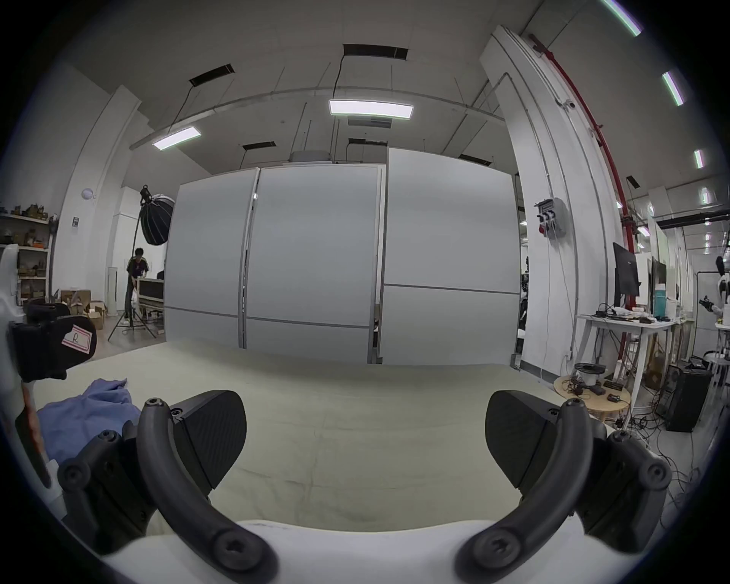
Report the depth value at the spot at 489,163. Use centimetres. 567.4 centimetres
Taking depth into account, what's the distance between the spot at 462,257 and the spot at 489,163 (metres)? 6.801 metres
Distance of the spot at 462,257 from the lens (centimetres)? 150.6 centimetres
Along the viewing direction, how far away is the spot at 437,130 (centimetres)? 486.9 centimetres
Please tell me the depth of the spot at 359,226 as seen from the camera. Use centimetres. 149.8 centimetres
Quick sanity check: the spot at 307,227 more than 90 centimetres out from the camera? yes
